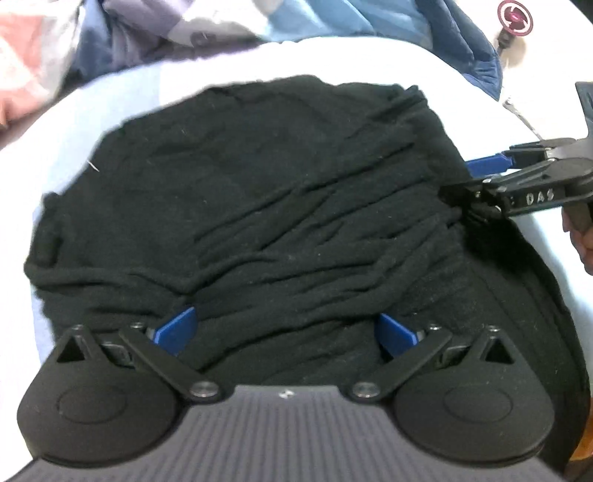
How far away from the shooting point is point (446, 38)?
0.408 meters

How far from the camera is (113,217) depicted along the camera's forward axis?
178 mm

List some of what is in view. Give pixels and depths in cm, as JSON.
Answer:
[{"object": "black garment", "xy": [259, 208], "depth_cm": 18.1}]

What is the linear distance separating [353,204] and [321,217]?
26 mm

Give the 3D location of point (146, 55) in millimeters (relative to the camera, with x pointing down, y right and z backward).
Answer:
(-326, -245, -345)

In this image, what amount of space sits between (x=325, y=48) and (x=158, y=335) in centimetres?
45.9

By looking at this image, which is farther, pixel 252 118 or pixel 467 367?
pixel 252 118

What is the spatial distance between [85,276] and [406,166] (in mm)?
246

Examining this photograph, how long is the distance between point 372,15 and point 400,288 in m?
0.552

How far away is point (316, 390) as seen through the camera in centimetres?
6.2

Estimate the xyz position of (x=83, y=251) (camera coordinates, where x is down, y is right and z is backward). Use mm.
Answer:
(5, -151, -162)

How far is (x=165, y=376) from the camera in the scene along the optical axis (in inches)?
2.55

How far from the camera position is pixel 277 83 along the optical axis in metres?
0.263

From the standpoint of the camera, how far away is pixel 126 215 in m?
0.181

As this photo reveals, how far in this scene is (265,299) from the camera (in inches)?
6.01

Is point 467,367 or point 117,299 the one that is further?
point 117,299

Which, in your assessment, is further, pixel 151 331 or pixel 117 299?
pixel 117 299

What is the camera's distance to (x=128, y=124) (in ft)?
0.759
